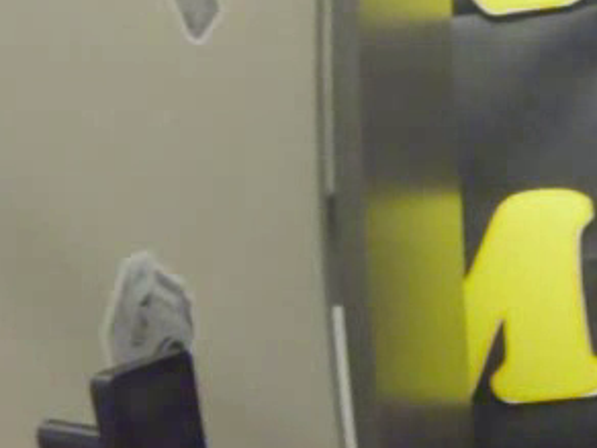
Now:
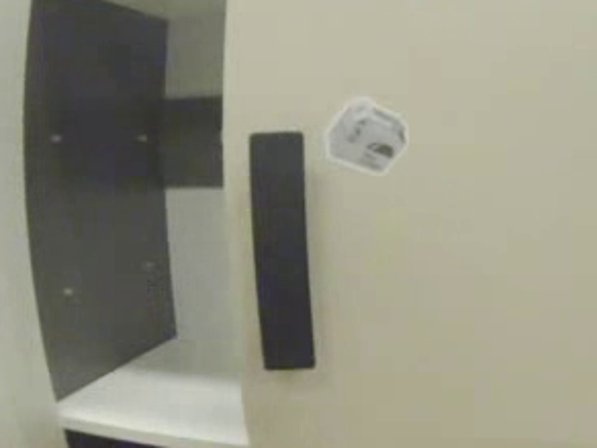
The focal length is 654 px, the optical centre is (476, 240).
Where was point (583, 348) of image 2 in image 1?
out of view
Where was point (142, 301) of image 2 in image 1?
hidden
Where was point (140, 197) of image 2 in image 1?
hidden
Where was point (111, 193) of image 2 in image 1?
out of view
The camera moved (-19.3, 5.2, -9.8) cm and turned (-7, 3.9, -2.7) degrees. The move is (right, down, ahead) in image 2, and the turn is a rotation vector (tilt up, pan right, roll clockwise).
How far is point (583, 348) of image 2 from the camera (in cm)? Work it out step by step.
In image 1: out of view, so can't triangulate
Estimated depth ≈ 43.4 cm
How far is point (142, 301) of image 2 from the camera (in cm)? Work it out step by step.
In image 1: hidden, so can't triangulate
Estimated depth ≈ 67.8 cm
